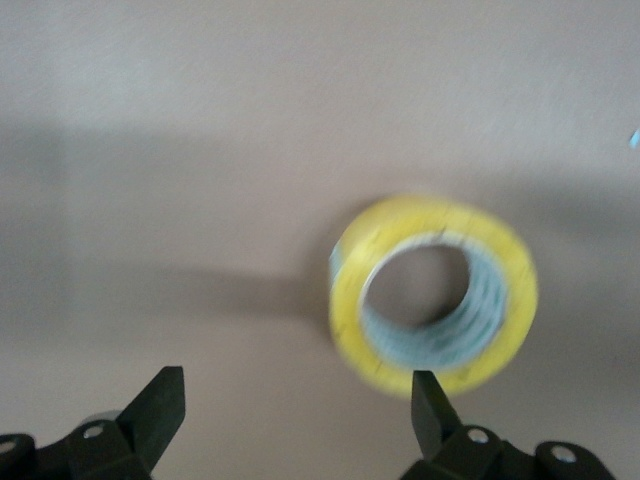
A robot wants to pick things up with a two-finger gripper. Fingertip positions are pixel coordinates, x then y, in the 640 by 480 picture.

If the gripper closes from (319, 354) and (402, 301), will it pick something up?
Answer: Yes

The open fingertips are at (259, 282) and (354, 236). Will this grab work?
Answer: No

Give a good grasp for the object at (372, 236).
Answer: [[454, 272], [518, 232]]

